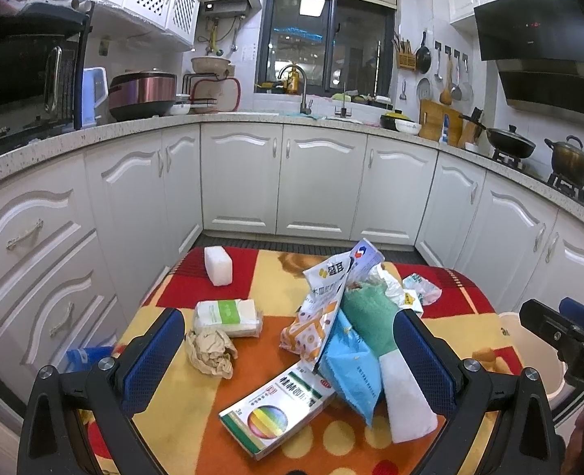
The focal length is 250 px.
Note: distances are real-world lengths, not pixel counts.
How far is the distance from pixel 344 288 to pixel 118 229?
0.68 meters

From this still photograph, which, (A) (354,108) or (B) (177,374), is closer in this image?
(B) (177,374)

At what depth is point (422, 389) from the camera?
0.07 m

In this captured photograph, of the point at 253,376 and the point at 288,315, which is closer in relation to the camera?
the point at 253,376

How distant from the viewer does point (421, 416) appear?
151mm

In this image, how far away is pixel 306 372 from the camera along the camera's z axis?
0.711 ft

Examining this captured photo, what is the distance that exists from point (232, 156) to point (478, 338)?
1316 mm

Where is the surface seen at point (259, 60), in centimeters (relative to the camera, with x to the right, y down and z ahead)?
(-23.7, -130.9, 151.5)

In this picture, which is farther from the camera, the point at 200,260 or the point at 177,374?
the point at 200,260

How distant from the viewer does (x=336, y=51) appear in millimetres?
1554

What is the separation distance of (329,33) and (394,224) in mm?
1558

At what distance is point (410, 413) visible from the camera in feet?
0.50

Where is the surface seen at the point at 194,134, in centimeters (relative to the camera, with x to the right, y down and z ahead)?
(-49.4, -52.9, 113.6)

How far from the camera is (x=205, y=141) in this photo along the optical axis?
4.077ft

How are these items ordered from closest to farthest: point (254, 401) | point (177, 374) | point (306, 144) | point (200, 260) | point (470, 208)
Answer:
point (254, 401), point (177, 374), point (200, 260), point (470, 208), point (306, 144)

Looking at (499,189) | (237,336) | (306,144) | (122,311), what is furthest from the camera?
(306,144)

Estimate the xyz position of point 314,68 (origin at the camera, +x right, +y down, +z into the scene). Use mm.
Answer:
(175, -1305, 1625)

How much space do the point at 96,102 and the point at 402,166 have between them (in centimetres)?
152.2

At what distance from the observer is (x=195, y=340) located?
23.0 cm

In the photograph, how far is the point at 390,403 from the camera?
168mm

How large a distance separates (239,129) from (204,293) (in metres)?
1.10

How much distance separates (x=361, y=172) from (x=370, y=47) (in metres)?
1.20

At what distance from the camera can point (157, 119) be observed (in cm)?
71.9
